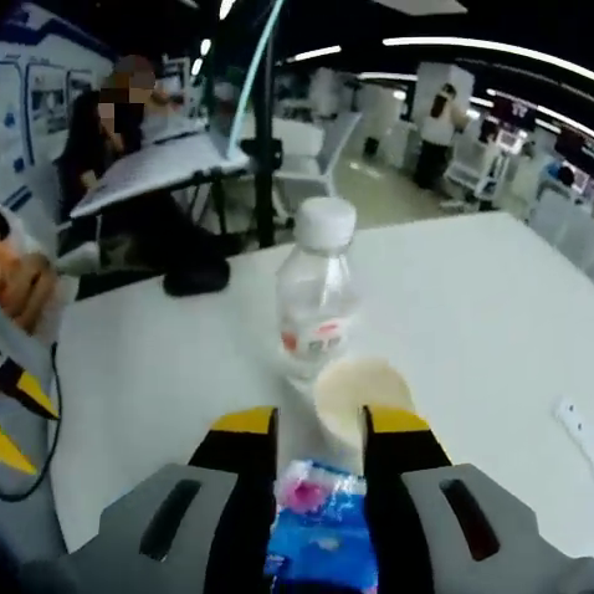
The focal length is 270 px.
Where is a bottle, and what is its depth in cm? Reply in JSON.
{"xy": [317, 296], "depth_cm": 15.9}
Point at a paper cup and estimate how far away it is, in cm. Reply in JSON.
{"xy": [353, 383], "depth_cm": 17.1}
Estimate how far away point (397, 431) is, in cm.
8.2
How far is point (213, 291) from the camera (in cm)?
33.2
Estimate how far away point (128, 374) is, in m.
0.23
